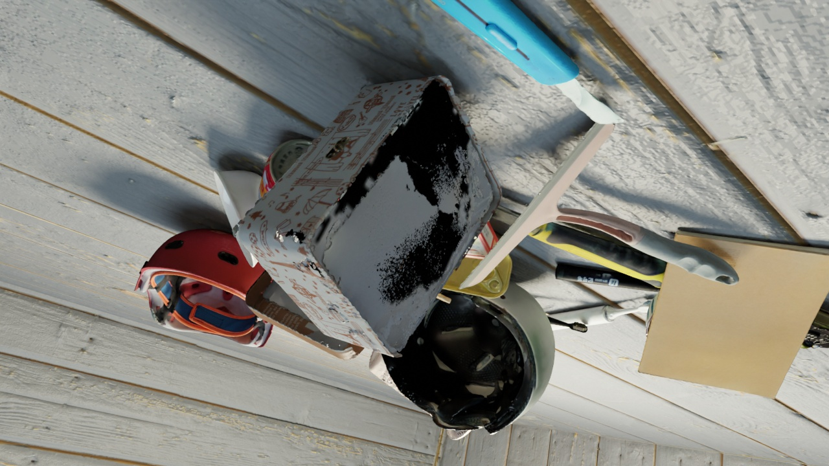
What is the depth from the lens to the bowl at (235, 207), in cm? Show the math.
Opposite edges: (251, 171), (251, 265)
Physical span across the view ≈ 10.9 cm
Span in the image = 265 − 171 = 94 px
Focal length ≈ 590 px
Depth = focal length × physical span / span in the image = 590 × 10.9 / 94 = 68.4 cm
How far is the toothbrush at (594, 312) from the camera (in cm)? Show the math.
Opposite edges: (551, 324), (649, 307)
Physical span across the view ≈ 14.8 cm
Span in the image = √((649 − 551)² + (324 − 307)²) = 99 px
Depth = focal length × physical span / span in the image = 590 × 14.8 / 99 = 88.2 cm
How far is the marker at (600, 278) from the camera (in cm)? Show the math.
Opposite edges: (554, 274), (659, 288)
Physical span across the view ≈ 13.1 cm
Span in the image = √((659 − 554)² + (288 − 274)²) = 106 px
Depth = focal length × physical span / span in the image = 590 × 13.1 / 106 = 72.9 cm
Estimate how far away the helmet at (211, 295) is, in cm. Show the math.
Opposite edges: (140, 270), (264, 270)
Physical span across the view ≈ 19.4 cm
Span in the image = 264 − 140 = 124 px
Depth = focal length × physical span / span in the image = 590 × 19.4 / 124 = 92.3 cm
